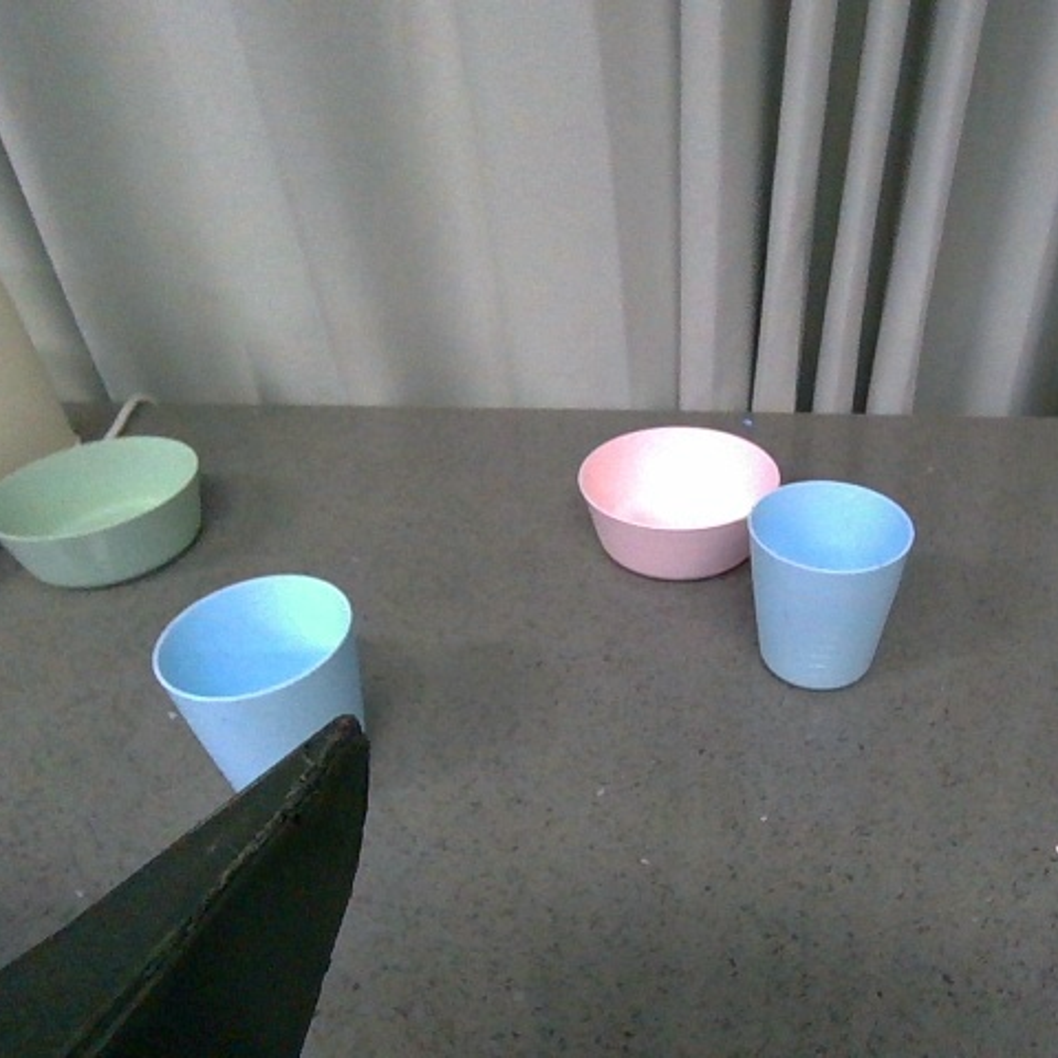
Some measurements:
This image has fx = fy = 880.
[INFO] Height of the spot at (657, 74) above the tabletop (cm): 24
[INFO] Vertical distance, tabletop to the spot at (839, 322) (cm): 8
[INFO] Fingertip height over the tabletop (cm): 23
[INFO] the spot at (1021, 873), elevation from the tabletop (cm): 0
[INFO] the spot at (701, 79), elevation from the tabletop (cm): 24
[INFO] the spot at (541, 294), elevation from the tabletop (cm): 9
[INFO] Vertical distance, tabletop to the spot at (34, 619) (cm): 0
